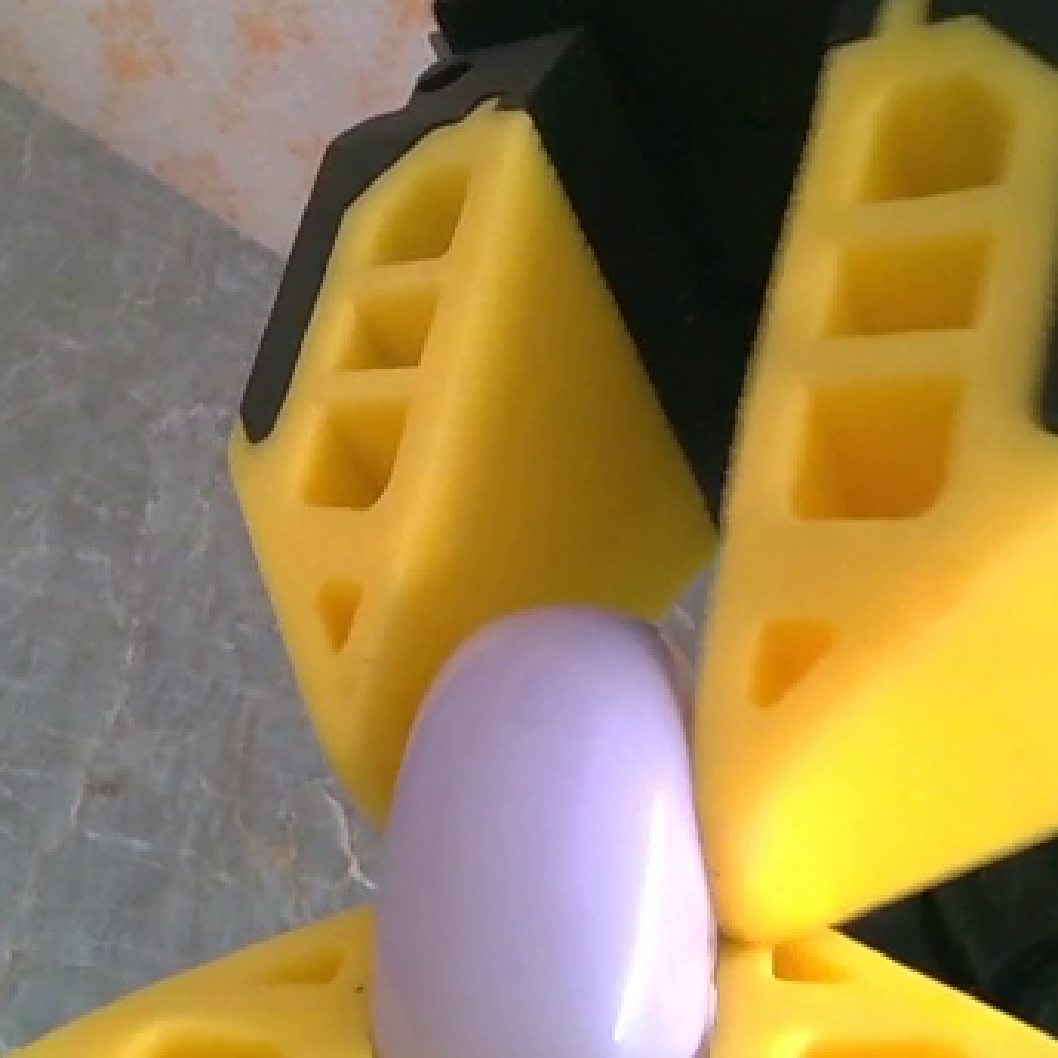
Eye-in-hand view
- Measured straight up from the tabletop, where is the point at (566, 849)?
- 12.3 inches
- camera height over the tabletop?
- 14.2 inches
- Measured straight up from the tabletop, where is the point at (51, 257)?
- 0.0 inches
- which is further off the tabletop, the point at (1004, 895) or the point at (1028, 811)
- the point at (1028, 811)
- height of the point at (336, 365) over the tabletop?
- 11.8 inches
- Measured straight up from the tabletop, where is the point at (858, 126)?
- 13.4 inches
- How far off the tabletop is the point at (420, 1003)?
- 11.9 inches
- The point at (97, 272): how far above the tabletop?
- 0.0 inches
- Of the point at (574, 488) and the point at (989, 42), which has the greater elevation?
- the point at (989, 42)
